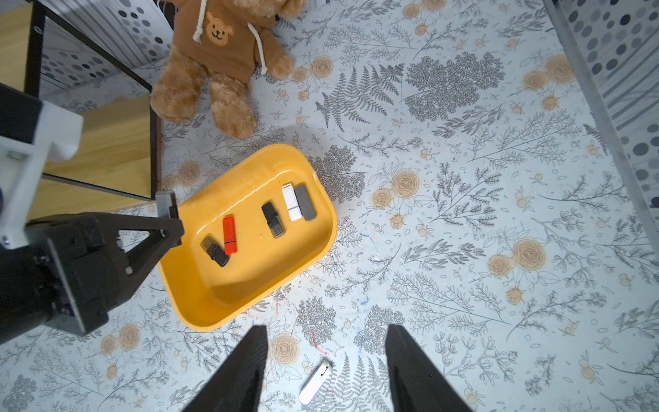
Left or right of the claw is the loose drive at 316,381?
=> Confirmed: left.
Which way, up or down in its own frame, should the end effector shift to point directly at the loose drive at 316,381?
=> It's down in the gripper's frame.
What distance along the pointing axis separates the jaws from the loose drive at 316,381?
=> 12.0 cm or so.
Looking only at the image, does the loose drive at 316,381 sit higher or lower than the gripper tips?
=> In the image, the loose drive at 316,381 appears lower than the gripper tips.
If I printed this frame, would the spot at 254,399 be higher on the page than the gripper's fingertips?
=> No.
